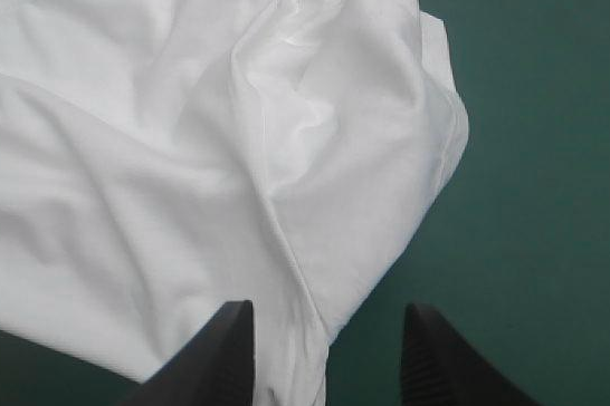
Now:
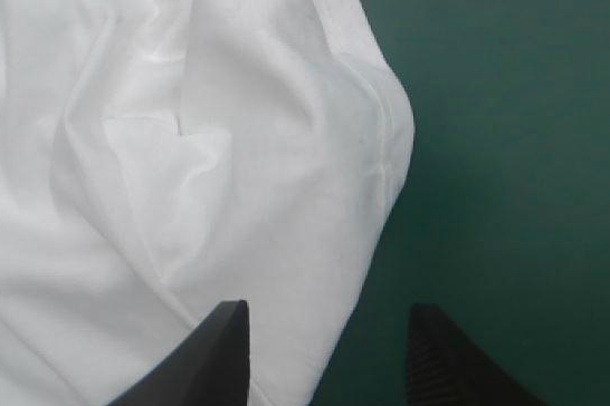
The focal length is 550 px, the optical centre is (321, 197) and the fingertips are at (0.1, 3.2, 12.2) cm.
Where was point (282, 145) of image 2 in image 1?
[387, 113]
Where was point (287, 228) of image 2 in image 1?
[374, 174]
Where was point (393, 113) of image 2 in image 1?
[459, 122]
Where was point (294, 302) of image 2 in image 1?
[360, 235]
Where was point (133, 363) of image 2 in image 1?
[202, 272]
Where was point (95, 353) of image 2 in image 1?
[174, 253]
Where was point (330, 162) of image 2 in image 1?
[418, 134]
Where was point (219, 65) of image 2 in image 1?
[348, 52]
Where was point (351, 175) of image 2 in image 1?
[427, 150]
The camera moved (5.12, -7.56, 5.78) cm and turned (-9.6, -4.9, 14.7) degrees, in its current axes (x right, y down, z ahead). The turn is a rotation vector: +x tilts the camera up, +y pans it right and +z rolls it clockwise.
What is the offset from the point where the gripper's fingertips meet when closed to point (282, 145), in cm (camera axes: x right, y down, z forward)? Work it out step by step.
Match in image 1: (387, 113)
Lens distortion: small
Without the rotation = (387, 113) rotated by (9.6, 4.9, -14.7) degrees = (402, -7)
Parallax in y = -7 - 145 = -152 px
Pixels from centre = -7 - 197 = -204 px
Depth = (focal length * move down - pixels from centre * move ahead) / parallax = (550 * (-7.56) - (-204) * 5.78) / (-152) = (-4158 - (-1179.12)) / (-152) = -2978.88 / (-152) = 19.6 cm
Right of the camera = (x - centre x) * depth / focal length = (282 - 321) * 19.6 / 550 = -1.4 cm
Down from the camera = (y - centre y) * depth / focal length = (145 - 197) * 19.6 / 550 = -1.9 cm
Offset = (right, down, depth) - fingertips = (-1.4, -1.9, 19.6) - (0.1, 3.2, 12.2) = (-1.5, -5.1, 7.4) cm
Between the fingers? no
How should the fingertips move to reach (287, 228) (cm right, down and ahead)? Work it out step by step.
Match in image 1: (374, 174)
Lens distortion: small
Without the rotation = (374, 174) rotated by (9.6, 4.9, -14.7) degrees = (403, 61)
Parallax in y = 61 - 228 = -167 px
Pixels from centre = 61 - 197 = -136 px
Depth = (focal length * move down - pixels from centre * move ahead) / parallax = (550 * (-7.56) - (-136) * 5.78) / (-167) = (-4158 - (-786.08)) / (-167) = -3371.92 / (-167) = 20.2 cm
Right of the camera = (x - centre x) * depth / focal length = (287 - 321) * 20.2 / 550 = -1.2 cm
Down from the camera = (y - centre y) * depth / focal length = (228 - 197) * 20.2 / 550 = 1.1 cm
Offset = (right, down, depth) - fingertips = (-1.2, 1.1, 20.2) - (0.1, 3.2, 12.2) = (-1.3, -2.1, 8.0) cm
Between the fingers? no
